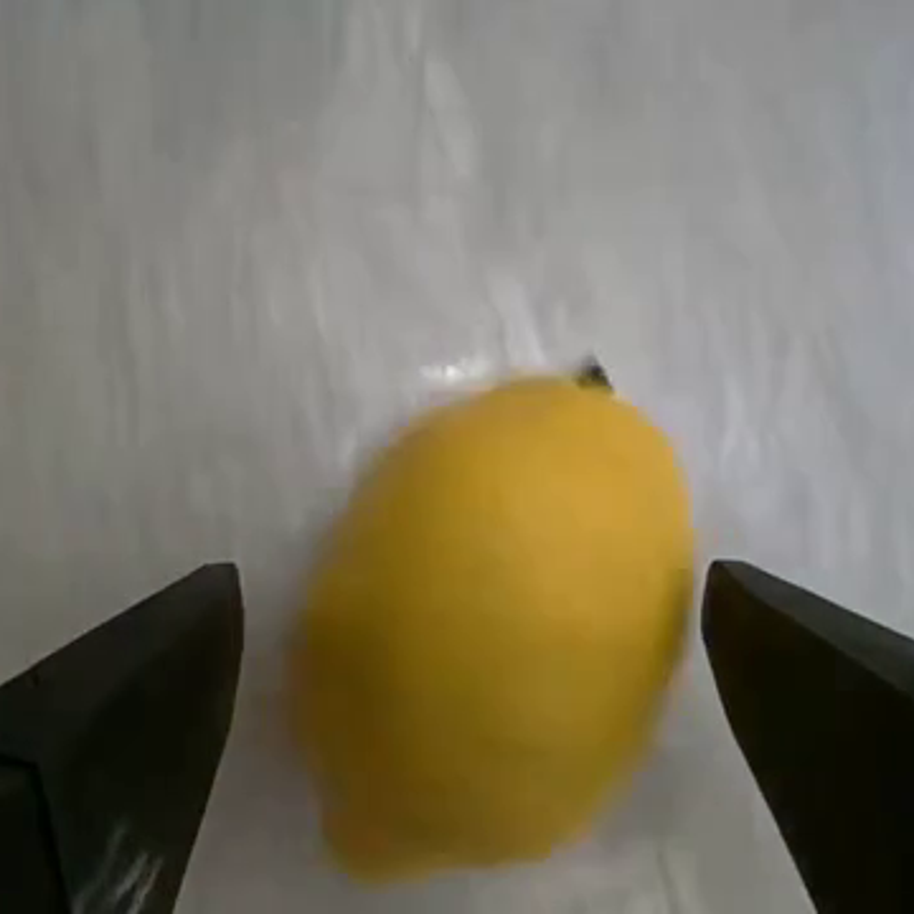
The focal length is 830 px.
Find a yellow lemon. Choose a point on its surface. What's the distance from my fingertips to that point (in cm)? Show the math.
Where the fingertips would meet: at (469, 600), depth: about 10.9 cm
Yellow lemon: at (496, 610), depth: about 10.7 cm
Forward = object depth - fingertip depth = 10.7 - 10.9 = -0.2 cm
Right of the fingertips: about 0.3 cm
Down from the fingertips: about 0.1 cm
Distance = sqrt(forward^2 + right^2 + down^2) = sqrt((-0.2)^2 + 0.3^2 + 0.1^2) = 0.4 cm
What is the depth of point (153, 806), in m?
0.08
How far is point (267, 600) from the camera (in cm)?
14.1
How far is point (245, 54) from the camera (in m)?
0.16
